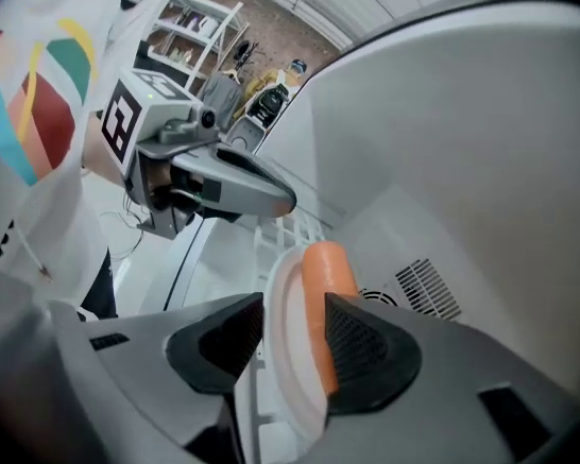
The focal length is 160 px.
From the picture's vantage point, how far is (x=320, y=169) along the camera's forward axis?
0.21 m

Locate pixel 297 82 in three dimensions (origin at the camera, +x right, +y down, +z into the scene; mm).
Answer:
(82, -1468, 1193)

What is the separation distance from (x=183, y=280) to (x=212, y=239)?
176 millimetres

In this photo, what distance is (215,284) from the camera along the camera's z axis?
35.2 cm

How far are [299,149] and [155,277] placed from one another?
0.42 m

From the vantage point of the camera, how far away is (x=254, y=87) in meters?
1.19

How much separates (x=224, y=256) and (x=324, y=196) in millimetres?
230

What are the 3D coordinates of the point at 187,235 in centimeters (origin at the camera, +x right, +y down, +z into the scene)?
(-31.3, 1.5, 44.3)

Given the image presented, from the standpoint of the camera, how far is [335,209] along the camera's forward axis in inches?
10.37

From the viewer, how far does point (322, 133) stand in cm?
17.9

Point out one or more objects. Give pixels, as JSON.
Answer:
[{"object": "white plate", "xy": [286, 372]}, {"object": "white wire shelf", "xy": [278, 238]}, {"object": "orange sausage-like food", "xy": [322, 287]}]

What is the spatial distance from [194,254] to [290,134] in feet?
1.35

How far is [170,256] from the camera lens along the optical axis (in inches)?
14.70

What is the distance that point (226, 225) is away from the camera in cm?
26.8

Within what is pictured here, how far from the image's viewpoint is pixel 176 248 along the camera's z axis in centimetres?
39.6
